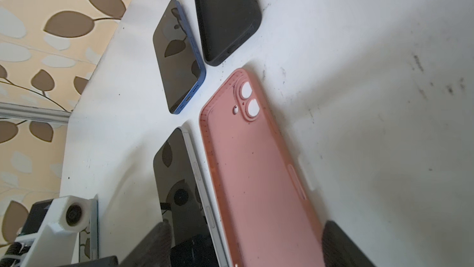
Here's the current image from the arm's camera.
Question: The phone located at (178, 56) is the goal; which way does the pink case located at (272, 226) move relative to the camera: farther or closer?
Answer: farther

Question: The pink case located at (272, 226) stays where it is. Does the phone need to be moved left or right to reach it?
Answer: right

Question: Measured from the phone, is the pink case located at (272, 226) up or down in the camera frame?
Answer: down

